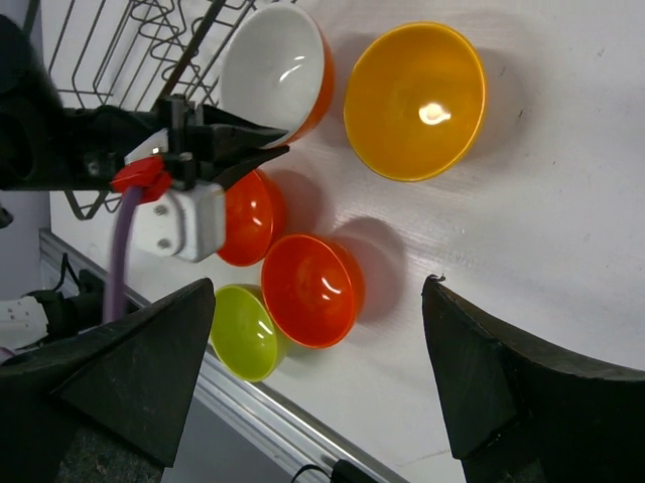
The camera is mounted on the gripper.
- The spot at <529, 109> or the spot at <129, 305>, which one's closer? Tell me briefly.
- the spot at <529, 109>
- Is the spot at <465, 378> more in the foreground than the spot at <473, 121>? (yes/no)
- Yes
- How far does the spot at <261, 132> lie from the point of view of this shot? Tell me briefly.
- Close to 31.6 cm.
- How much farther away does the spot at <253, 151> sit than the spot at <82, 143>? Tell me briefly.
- 6.9 cm farther.
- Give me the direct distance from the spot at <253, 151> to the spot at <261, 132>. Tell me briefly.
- Looks like 1.7 cm.
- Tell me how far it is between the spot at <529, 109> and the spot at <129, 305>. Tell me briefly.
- Looks like 64.7 cm.
